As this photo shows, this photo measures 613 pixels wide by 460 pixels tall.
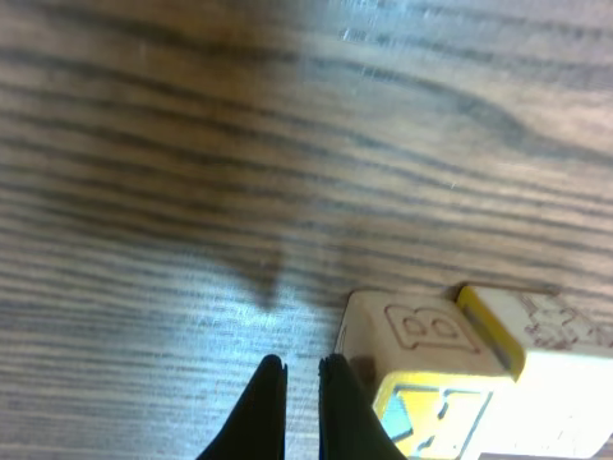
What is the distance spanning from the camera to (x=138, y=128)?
0.087 m

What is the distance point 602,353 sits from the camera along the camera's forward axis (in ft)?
0.297

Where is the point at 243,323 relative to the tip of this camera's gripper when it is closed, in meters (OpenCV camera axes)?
(-0.014, -0.009, 0.014)

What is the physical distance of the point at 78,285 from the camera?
0.100 m

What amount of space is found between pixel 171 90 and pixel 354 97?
0.125 feet

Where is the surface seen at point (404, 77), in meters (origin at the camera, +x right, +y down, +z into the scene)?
(0.021, -0.032, 0.088)

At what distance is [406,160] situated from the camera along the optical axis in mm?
96

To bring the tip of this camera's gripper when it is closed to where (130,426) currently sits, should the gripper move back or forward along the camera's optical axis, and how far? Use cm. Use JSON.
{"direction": "forward", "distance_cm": 2.5}

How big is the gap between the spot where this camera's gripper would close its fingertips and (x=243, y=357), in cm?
2.4

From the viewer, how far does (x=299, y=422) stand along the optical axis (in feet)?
0.415

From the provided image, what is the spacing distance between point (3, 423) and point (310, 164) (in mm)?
114

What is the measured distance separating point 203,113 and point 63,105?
2.8 cm

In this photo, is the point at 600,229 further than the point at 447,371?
Yes

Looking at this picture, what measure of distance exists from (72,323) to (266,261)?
0.053 m

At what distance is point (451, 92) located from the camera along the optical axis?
9.1 centimetres

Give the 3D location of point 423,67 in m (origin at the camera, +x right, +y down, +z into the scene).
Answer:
(0.025, -0.034, 0.088)

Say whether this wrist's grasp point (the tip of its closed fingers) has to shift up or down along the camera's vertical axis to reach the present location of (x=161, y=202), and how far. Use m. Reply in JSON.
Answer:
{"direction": "up", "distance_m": 0.040}

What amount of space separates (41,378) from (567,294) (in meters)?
0.147

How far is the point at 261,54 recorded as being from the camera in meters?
0.083

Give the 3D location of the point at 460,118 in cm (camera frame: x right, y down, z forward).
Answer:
(3.4, -2.5, 9.3)

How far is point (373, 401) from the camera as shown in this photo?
8.5 centimetres

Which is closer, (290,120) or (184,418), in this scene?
(290,120)

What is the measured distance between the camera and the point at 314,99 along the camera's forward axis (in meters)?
0.088

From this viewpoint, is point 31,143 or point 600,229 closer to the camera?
point 31,143
